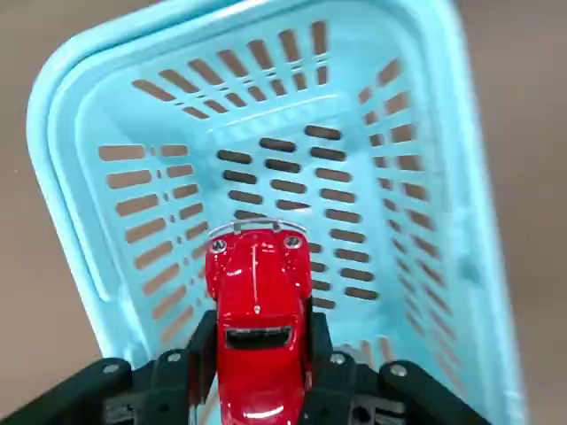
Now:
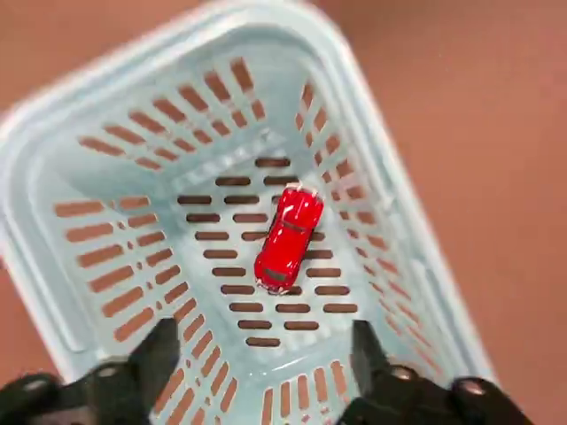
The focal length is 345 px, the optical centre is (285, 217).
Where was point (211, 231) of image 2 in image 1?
[245, 192]
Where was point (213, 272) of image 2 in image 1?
hidden
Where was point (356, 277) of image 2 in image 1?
[384, 267]
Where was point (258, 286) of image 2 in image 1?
hidden
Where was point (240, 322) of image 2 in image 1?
hidden
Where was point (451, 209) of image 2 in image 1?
[501, 218]
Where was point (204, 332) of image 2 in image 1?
hidden
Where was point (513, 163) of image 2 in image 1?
out of view
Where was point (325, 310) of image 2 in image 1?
[345, 293]
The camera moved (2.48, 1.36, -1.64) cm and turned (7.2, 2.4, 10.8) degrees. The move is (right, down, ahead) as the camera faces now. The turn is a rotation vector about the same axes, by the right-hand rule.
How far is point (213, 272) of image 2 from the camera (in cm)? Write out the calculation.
In image 1: hidden, so can't triangulate
Depth by eye ~ 38.4 cm
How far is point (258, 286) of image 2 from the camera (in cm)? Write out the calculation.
In image 1: hidden, so can't triangulate
Depth by eye ~ 38.0 cm
